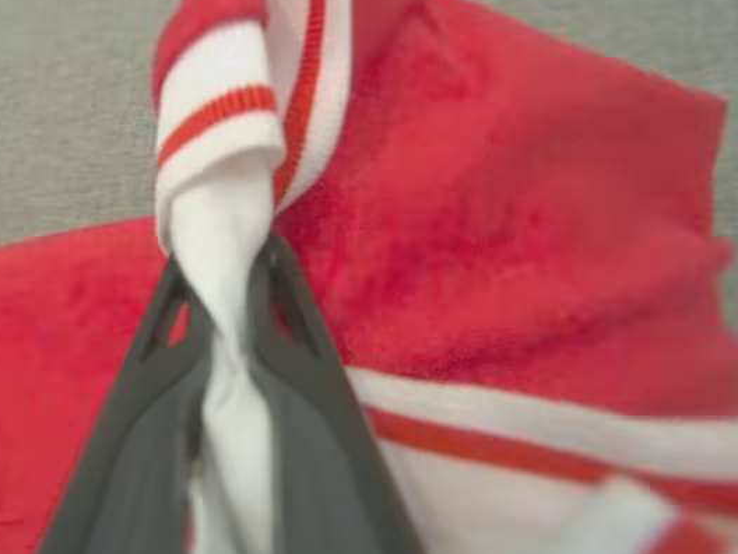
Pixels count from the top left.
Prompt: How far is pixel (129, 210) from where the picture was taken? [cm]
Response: 22.4 centimetres.

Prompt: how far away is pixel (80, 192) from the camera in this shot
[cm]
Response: 23.1 centimetres.

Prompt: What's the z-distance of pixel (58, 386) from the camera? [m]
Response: 0.192 metres.

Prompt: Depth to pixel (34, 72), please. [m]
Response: 0.262 metres.

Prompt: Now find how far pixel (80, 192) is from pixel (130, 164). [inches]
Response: 0.8 inches.

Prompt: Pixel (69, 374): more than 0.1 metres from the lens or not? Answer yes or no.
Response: Yes.

